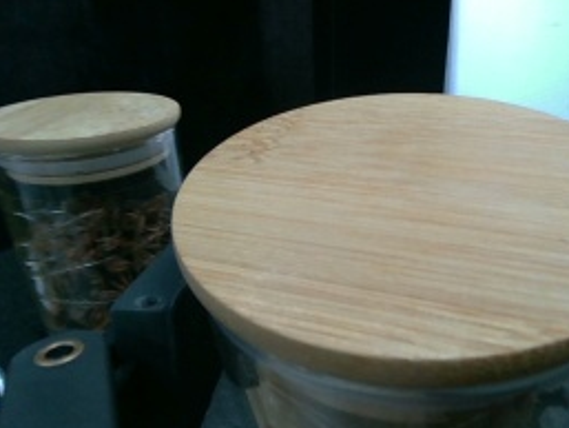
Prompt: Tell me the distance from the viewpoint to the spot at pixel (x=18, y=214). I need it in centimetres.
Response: Measured from the camera, the spot at pixel (x=18, y=214) is 18.3 centimeters away.

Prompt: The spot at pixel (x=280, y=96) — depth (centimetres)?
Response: The spot at pixel (x=280, y=96) is at a depth of 150.4 centimeters.

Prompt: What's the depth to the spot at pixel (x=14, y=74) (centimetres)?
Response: In camera coordinates, the spot at pixel (x=14, y=74) has a depth of 105.5 centimeters.

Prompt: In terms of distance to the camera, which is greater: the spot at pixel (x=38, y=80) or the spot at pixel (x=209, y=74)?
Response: Of the two, the spot at pixel (x=38, y=80) and the spot at pixel (x=209, y=74), the farther is the spot at pixel (x=209, y=74).

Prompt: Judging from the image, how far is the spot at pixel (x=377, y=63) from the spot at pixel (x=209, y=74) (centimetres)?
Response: Straight-line distance, the spot at pixel (x=377, y=63) to the spot at pixel (x=209, y=74): 53.1 centimeters.

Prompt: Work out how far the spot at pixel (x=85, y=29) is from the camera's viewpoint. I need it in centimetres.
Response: In camera coordinates, the spot at pixel (x=85, y=29) has a depth of 111.0 centimeters.

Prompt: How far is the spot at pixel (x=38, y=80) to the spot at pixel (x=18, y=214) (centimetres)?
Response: The distance separating the spot at pixel (x=38, y=80) and the spot at pixel (x=18, y=214) is roughly 103.1 centimeters.

